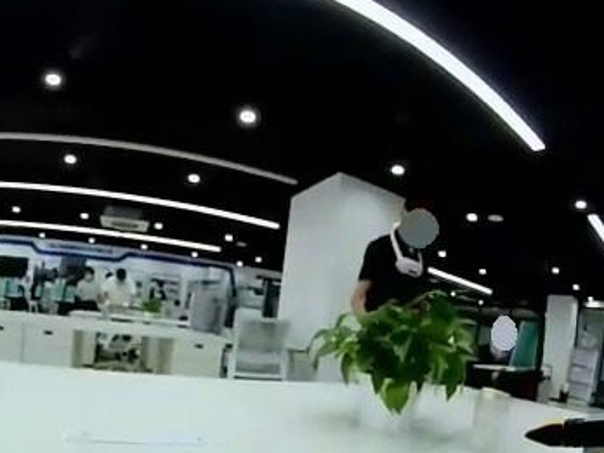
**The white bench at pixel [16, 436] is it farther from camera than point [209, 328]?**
no

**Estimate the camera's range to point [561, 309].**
About 468 centimeters from the camera.

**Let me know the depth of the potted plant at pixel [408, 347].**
Approximately 70 centimeters.

